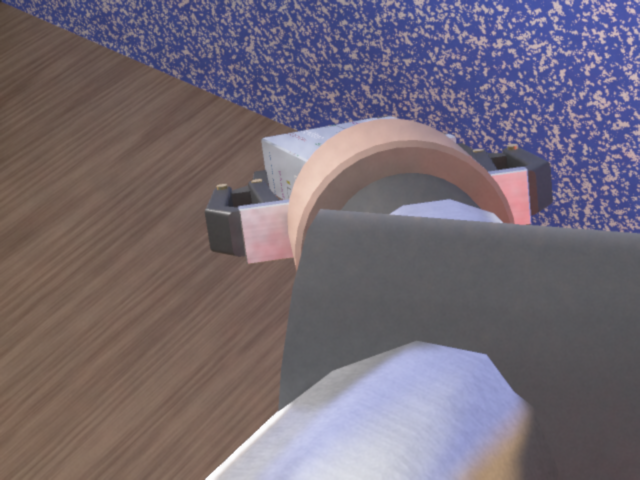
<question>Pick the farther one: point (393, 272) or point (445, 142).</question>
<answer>I'd go with point (445, 142).</answer>
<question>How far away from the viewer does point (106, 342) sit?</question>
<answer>Looks like 63.0 cm.</answer>
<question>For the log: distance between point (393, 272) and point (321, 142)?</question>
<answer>approx 29.0 cm</answer>
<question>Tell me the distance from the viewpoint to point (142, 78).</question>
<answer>About 81.8 cm.</answer>
